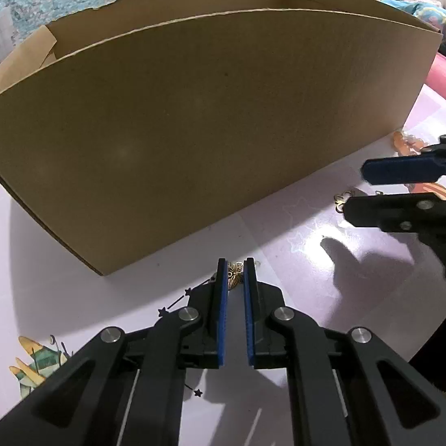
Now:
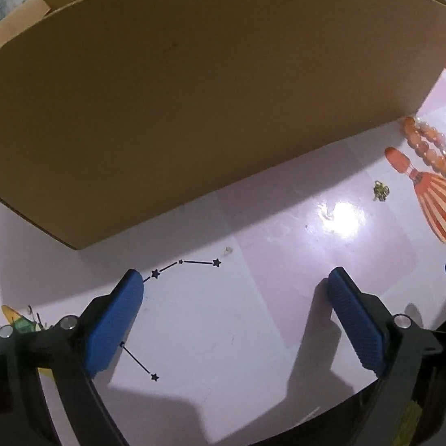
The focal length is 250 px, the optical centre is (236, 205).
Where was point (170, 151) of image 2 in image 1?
[208, 171]
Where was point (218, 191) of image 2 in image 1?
[240, 212]
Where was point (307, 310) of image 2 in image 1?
[335, 309]
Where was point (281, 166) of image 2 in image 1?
[293, 186]
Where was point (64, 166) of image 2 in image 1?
[111, 183]
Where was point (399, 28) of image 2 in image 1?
[388, 55]
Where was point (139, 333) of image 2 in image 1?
hidden
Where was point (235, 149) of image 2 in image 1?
[259, 170]
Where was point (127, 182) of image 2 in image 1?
[166, 202]
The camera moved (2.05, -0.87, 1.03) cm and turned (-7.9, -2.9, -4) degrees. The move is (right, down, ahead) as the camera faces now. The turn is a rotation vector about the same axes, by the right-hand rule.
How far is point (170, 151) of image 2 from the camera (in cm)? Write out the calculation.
Match in image 1: (208, 171)
Lens distortion: small
Without the rotation = (208, 171) rotated by (7.9, 2.9, 4) degrees = (224, 134)
Shift in x = 224 - 170 = 54 px
Pixels from centre = 224 - 236 = -12 px
Depth = (focal length × move right - pixels from centre × move ahead) / shift = (250 × 2.05 - (-12) × 1.03) / 54 = (512.5 - (-12.36)) / 54 = 524.86 / 54 = 9.7 cm
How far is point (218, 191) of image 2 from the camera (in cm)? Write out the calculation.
Match in image 1: (240, 212)
Lens distortion: small
Without the rotation = (240, 212) rotated by (7.9, 2.9, 4) degrees = (253, 178)
Shift in x = 253 - 218 = 35 px
Pixels from centre = 253 - 236 = 17 px
Depth = (focal length × move right - pixels from centre × move ahead) / shift = (250 × 2.05 - 17 × 1.03) / 35 = (512.5 - 17.51) / 35 = 494.99 / 35 = 14.1 cm
